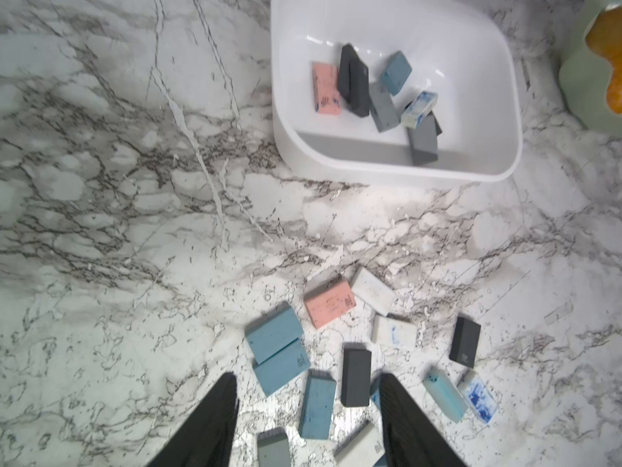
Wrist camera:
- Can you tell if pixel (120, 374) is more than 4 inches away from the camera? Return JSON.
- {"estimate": true}
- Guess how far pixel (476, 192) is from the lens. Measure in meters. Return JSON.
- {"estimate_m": 0.315}
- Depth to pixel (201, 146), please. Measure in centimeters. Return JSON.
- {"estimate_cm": 21.9}
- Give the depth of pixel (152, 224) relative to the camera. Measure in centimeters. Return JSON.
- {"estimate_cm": 19.9}
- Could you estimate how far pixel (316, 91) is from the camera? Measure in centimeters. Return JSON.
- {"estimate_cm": 25.2}
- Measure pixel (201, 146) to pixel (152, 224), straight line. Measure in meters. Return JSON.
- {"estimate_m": 0.072}
